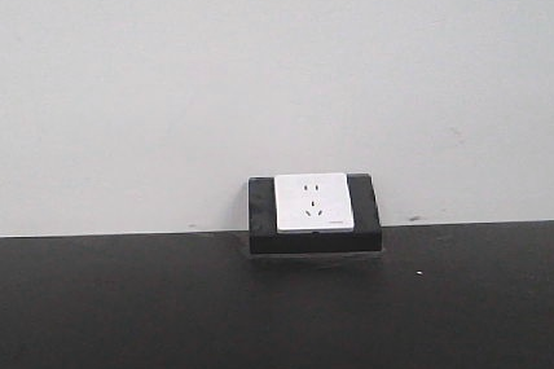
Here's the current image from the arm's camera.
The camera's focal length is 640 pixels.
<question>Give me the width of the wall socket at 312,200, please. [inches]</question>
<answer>3.3 inches or so.</answer>
